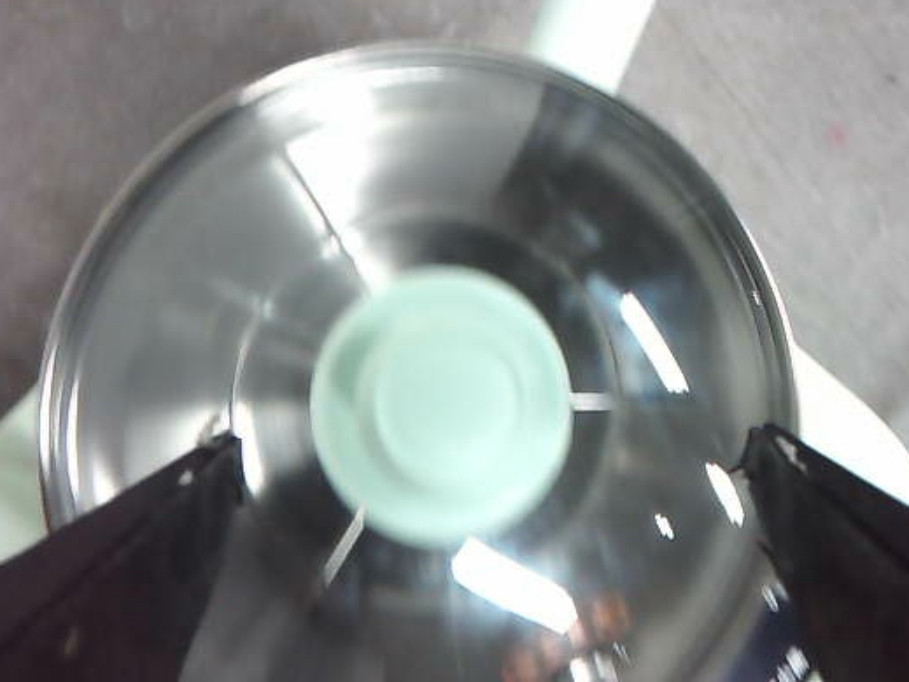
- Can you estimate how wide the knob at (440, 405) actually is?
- 0.048 m.
